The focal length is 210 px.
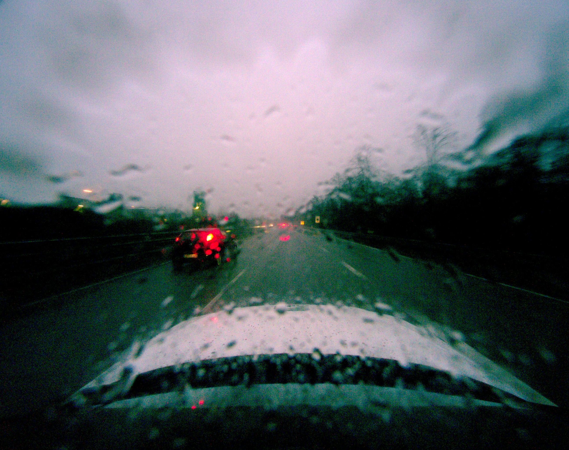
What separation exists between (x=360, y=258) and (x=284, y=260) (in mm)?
3412

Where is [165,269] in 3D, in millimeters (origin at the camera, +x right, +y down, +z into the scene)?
(-3452, 1273, 5978)

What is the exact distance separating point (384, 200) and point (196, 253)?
97.9 feet

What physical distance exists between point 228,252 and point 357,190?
87.0ft

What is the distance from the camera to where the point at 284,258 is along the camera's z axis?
32.3 feet

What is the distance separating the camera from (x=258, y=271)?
7.00 meters

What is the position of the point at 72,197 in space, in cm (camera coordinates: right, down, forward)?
(-2367, -286, 2332)

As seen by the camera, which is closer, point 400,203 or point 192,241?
point 192,241

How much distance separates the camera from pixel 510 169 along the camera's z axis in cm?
3227

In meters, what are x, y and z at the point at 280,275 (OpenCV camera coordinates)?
(-0.25, 1.53, 6.42)

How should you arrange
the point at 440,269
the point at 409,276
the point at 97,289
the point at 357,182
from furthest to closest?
the point at 357,182 → the point at 440,269 → the point at 409,276 → the point at 97,289

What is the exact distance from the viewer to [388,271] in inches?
276

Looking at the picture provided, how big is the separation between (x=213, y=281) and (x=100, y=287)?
2.61 metres

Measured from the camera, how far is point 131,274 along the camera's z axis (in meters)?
5.87

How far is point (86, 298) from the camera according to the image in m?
4.47

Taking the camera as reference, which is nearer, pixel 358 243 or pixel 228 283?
pixel 228 283

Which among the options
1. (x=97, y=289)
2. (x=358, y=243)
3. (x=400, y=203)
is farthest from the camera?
(x=400, y=203)

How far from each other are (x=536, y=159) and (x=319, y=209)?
41.2 metres

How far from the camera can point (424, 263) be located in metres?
8.56

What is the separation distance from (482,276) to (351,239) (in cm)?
1532

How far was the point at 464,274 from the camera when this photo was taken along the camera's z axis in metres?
6.55

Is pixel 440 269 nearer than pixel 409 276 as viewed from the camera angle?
No

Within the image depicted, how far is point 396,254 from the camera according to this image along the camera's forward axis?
11063 mm
